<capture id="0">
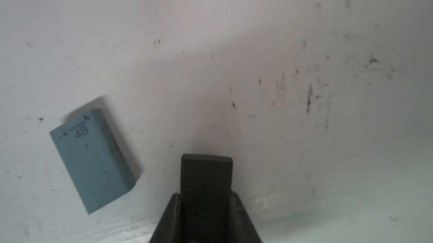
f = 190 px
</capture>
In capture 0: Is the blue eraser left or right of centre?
left
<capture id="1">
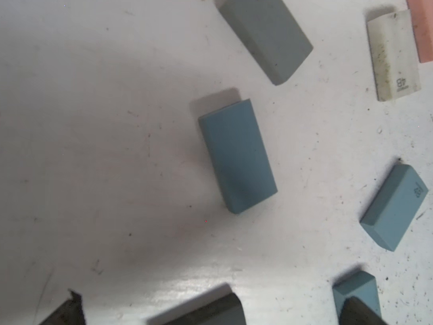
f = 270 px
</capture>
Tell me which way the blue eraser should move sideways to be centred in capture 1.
left
